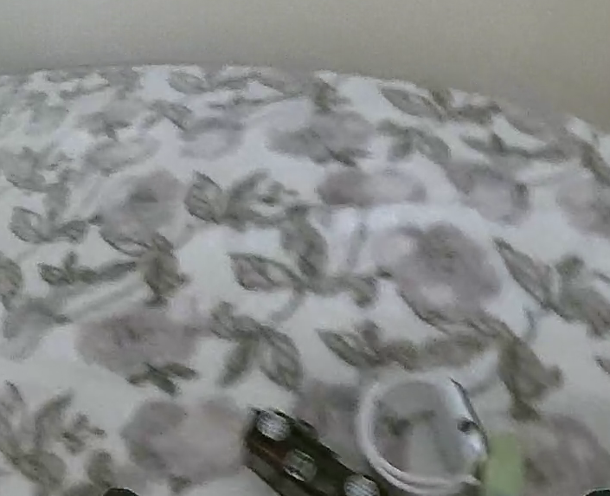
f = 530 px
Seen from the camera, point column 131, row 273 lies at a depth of 12.3 in.
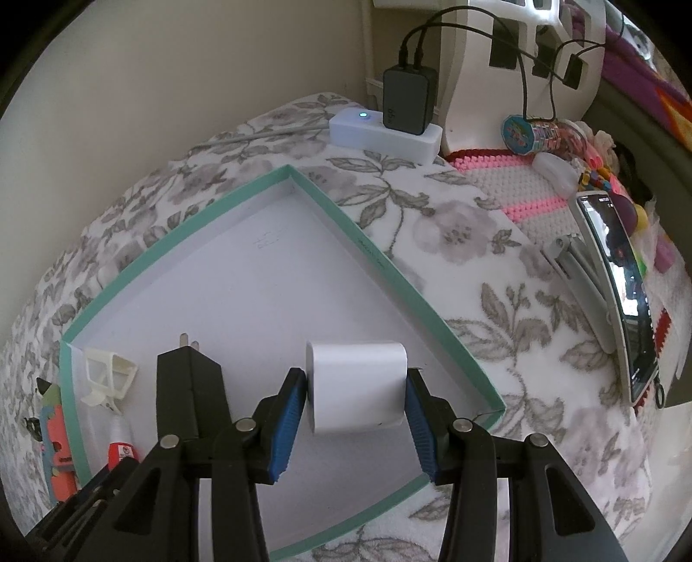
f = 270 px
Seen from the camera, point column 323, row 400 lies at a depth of 3.8 in.
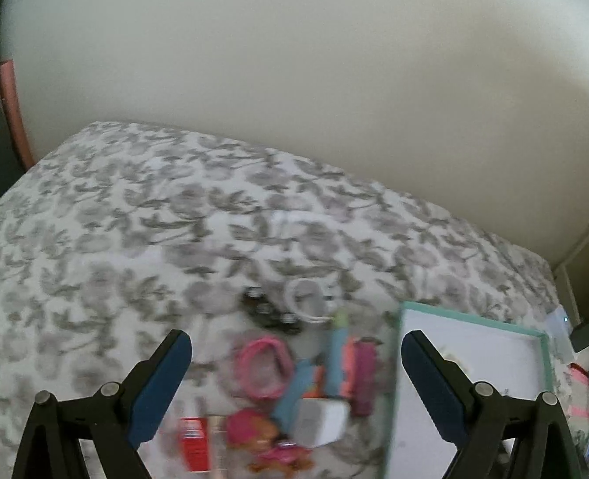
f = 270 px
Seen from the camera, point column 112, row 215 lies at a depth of 13.7 in.
